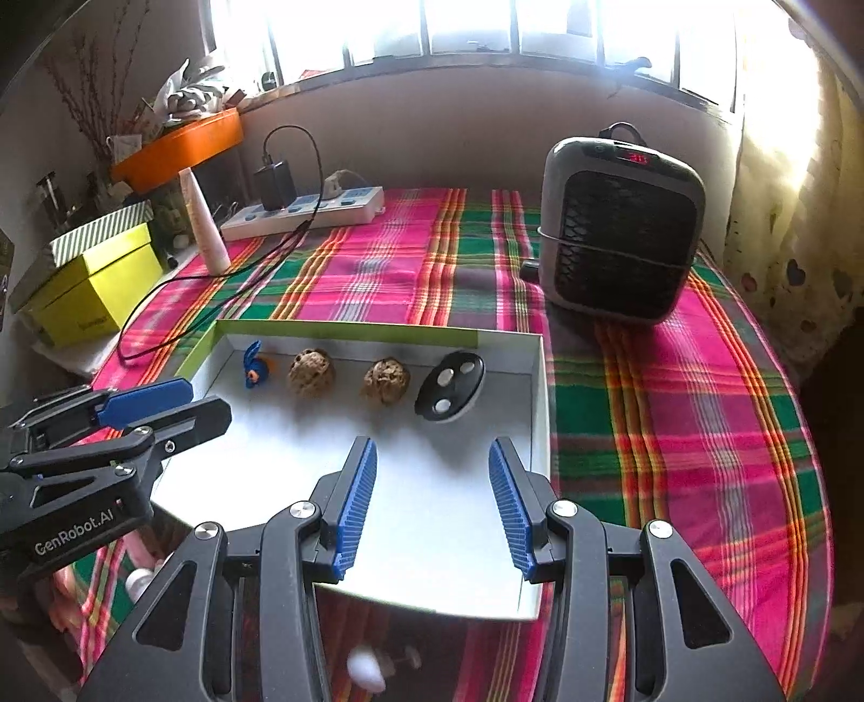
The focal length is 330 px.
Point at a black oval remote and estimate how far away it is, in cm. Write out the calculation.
Pixel: (450, 386)
Opposite edges: (427, 420), (475, 353)
Size in pixels = sqrt((475 - 427)**2 + (420 - 353)**2) = 82 px
Real size ~ 4.6 cm
Depth = focal length * real size / size in pixels = 330 * 4.6 / 82 = 18.5 cm
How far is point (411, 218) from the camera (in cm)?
38.3
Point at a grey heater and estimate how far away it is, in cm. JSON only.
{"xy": [619, 233], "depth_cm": 17.7}
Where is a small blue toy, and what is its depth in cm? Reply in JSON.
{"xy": [254, 368], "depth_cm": 20.8}
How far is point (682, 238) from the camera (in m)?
0.159
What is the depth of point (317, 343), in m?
0.220
